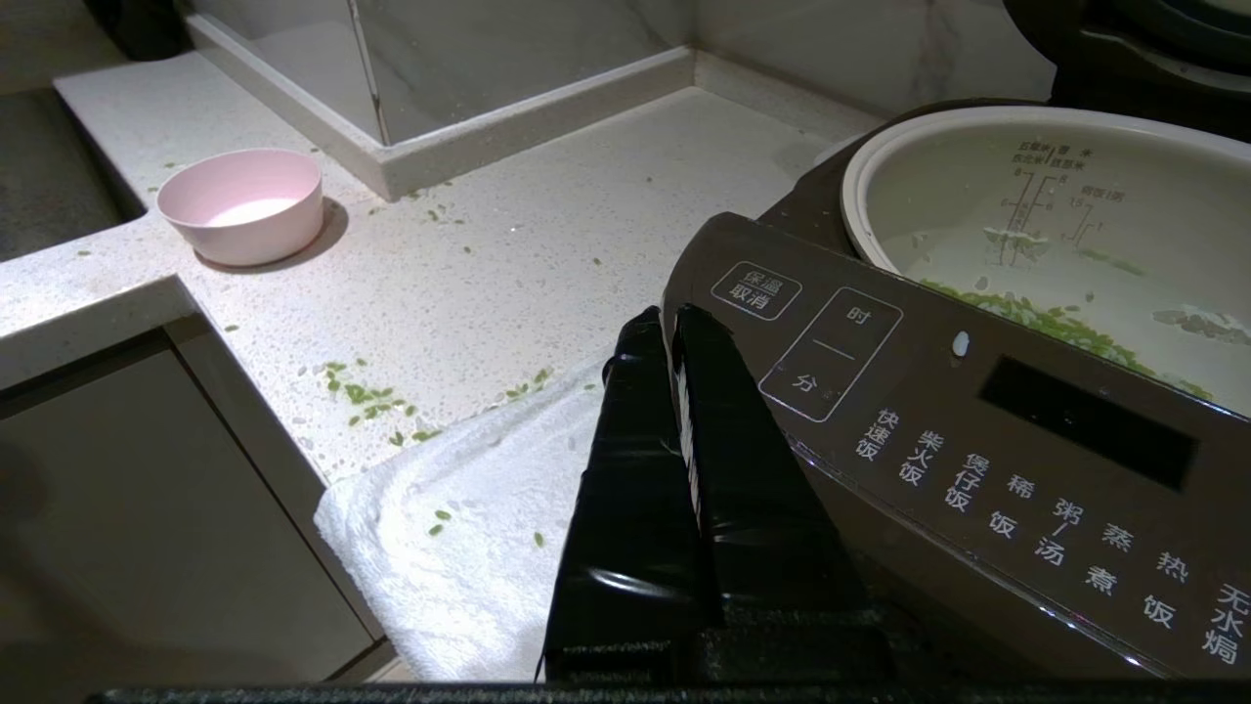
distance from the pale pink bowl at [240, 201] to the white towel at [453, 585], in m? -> 0.414 meters.
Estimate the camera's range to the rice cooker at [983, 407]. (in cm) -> 15.0 centimeters.
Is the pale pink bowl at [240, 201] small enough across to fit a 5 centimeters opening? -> No.
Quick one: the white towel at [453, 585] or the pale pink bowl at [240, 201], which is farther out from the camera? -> The pale pink bowl.
